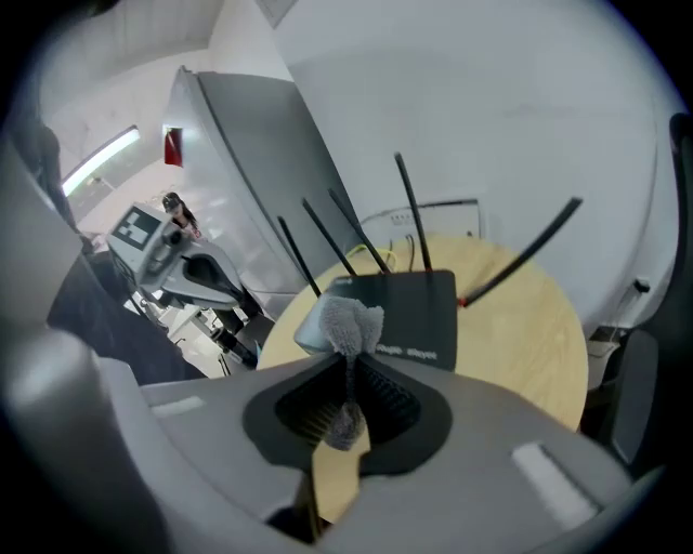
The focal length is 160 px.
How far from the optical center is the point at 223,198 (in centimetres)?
40.5

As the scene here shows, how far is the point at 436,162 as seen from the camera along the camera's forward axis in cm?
33.1

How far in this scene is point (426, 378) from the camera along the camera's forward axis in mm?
64

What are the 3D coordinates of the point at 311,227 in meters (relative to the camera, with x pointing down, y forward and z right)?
(-0.170, 0.592, -0.138)

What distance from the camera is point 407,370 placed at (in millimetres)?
74

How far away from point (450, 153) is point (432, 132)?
6.6 cm

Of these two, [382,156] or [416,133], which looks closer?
[416,133]

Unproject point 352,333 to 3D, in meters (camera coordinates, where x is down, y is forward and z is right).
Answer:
(0.041, 0.107, 0.003)

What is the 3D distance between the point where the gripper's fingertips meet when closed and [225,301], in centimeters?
16.6

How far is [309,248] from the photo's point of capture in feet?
1.899

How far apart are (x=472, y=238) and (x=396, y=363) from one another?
0.406 meters

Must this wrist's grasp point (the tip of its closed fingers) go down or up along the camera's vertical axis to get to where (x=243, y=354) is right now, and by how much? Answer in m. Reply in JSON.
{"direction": "down", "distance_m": 0.325}

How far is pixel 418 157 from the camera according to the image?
1.149 feet

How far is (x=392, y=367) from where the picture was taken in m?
0.079

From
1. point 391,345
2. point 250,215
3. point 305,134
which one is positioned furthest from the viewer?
point 305,134

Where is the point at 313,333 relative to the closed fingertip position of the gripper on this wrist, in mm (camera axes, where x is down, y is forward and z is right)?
(47, 148, -50)

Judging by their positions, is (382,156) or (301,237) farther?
(301,237)

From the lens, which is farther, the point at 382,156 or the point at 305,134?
the point at 305,134

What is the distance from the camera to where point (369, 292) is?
0.282 meters

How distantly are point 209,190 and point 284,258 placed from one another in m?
0.356

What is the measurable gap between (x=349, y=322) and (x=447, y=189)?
0.433 metres

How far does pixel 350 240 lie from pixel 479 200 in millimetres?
574

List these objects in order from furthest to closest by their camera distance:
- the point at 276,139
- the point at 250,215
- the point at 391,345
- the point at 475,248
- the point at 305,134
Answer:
the point at 305,134 → the point at 276,139 → the point at 250,215 → the point at 475,248 → the point at 391,345

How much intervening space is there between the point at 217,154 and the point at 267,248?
30.3 cm

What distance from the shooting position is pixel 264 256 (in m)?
0.498

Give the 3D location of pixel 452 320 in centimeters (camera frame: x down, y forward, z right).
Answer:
(5.8, 17.4, 12.5)

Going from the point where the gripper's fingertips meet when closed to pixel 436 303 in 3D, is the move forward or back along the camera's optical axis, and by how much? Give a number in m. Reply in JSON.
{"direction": "forward", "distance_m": 0.097}
